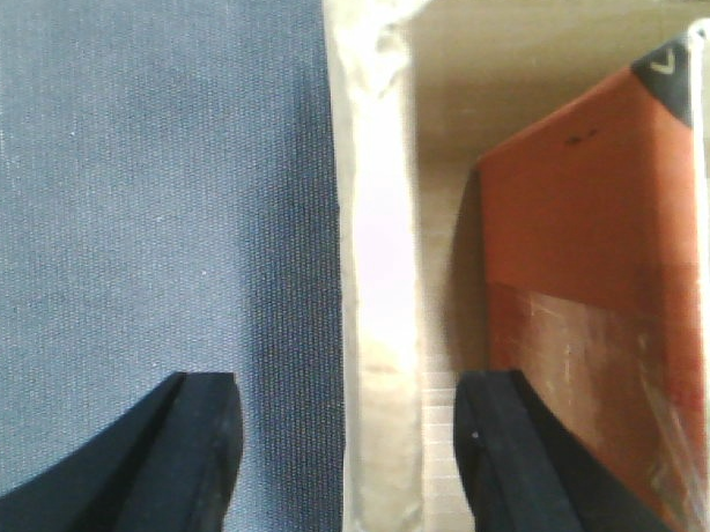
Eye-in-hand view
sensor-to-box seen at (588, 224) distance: 12.7 cm
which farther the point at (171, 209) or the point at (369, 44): the point at (171, 209)
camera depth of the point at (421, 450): 8.9 cm
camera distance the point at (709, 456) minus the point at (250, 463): -15.3 cm
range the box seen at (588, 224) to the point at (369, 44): 7.0 cm
